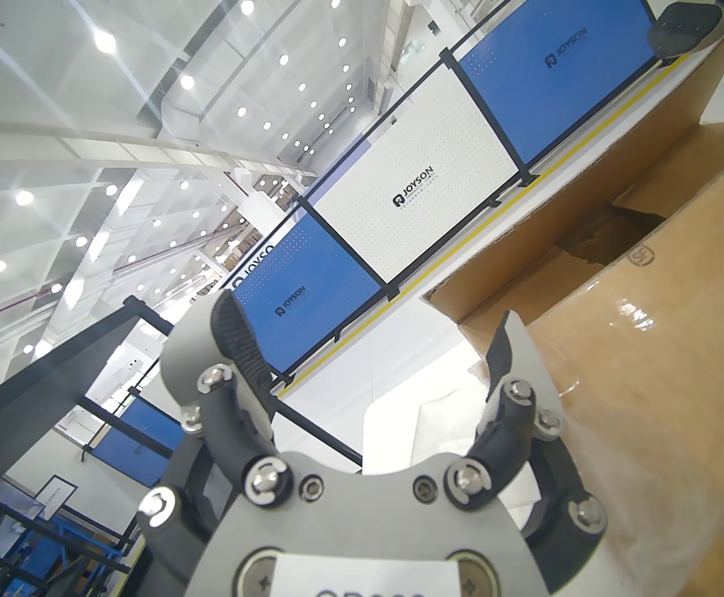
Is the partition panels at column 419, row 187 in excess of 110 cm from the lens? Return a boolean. True
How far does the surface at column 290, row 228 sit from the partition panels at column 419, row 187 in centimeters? 110 cm
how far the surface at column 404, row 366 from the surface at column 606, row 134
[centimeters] 213 cm
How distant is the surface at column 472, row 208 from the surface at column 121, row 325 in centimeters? 233 cm
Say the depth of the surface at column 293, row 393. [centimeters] 252 cm
